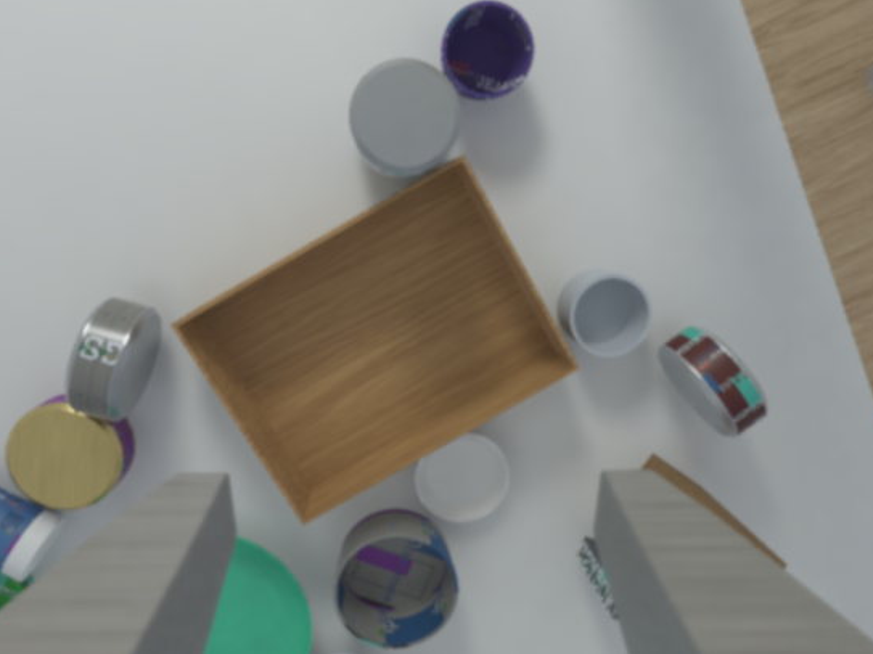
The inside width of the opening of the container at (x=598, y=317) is 5.7 cm.
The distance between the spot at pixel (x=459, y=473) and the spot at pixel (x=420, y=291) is 15.5 cm.
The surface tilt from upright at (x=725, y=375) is 65°.
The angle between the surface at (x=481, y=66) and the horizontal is 0°.
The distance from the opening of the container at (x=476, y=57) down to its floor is 4.1 cm.
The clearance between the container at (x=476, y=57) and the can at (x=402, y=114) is 1.4 cm.
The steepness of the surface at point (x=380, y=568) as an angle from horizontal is 0°.
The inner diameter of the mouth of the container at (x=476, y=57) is 5.8 cm.
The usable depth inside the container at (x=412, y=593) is 4.3 cm.
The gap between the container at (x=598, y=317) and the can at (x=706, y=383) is 1.8 cm.
